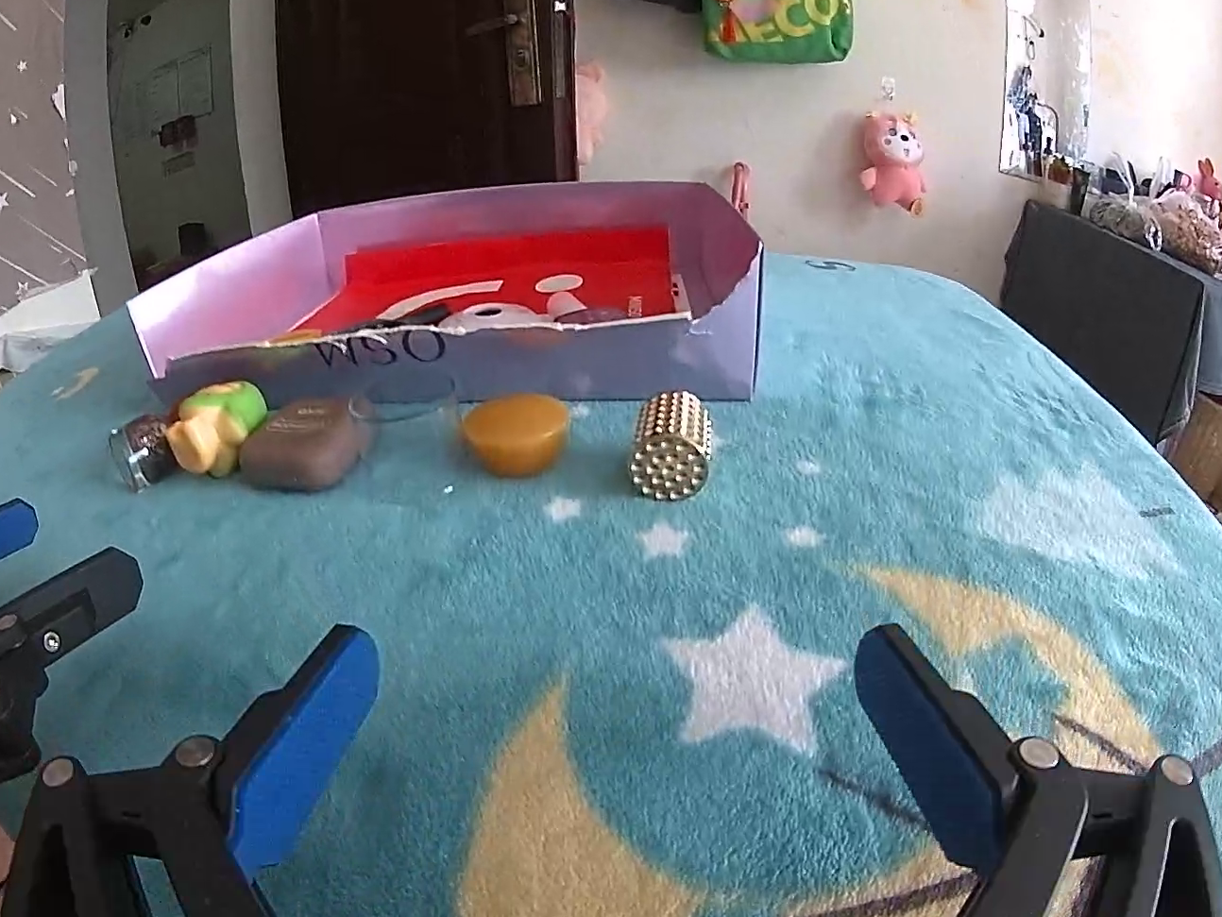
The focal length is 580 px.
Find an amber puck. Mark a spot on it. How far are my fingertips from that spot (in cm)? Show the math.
Where the fingertips would meet: pixel (619, 623), depth: about 12.9 cm
Amber puck: pixel (515, 433), depth: about 18.9 cm
Forward = object depth - fingertip depth = 18.9 - 12.9 = 6.0 cm
Right of the fingertips: about -3.4 cm
Down from the fingertips: about -4.7 cm
Distance = sqrt(forward^2 + right^2 + down^2) = sqrt(6.0^2 + (-3.4)^2 + (-4.7)^2) = 8.3 cm
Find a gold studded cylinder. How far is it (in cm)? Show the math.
Pixel: (672, 447)
Edge pixels: (663, 501), (684, 390)
Size in the image = sqrt((684 - 663)^2 + (501 - 390)^2) = 113 px
True size: about 3.7 cm
Depth = focal length * true size / size in the image = 580 * 3.7 / 113 = 19.0 cm
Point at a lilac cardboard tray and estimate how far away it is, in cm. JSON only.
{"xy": [727, 348], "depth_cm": 21.9}
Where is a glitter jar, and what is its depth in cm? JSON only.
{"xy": [142, 456], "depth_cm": 18.6}
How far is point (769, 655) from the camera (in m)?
0.129
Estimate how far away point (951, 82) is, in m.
0.971
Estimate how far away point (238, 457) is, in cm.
19.7
